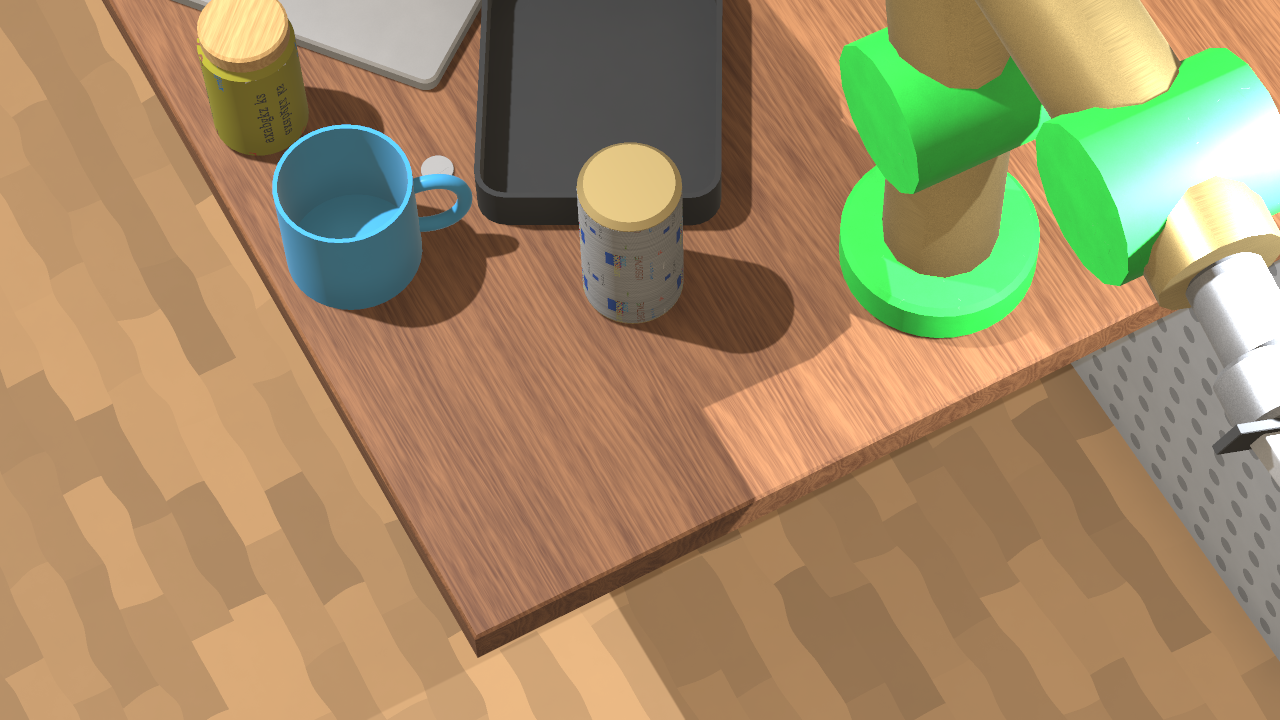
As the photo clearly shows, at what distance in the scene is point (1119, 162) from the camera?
184.1 centimetres

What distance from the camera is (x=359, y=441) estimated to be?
2207 mm

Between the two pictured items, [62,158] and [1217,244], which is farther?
[62,158]

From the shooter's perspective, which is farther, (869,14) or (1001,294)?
(869,14)

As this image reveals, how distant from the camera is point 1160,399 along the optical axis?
304.4cm

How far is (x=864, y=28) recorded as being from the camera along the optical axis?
2349 millimetres

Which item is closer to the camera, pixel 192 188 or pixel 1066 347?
pixel 1066 347

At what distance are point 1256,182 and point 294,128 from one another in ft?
2.339

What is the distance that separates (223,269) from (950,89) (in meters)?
1.379

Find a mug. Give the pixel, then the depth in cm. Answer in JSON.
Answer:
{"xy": [355, 215], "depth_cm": 227.8}

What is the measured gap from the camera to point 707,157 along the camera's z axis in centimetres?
229.6

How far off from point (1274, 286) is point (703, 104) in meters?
0.570

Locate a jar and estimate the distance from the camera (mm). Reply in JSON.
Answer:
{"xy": [252, 75], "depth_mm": 2224}

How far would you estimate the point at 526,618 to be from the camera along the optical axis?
2141mm

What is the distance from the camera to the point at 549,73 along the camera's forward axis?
7.652 feet

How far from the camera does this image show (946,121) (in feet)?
6.681

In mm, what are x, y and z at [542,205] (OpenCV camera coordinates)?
(-64, -101, 2255)

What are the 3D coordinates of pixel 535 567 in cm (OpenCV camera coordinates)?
(-6.5, 13.0, 215.1)

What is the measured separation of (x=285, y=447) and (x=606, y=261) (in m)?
1.069
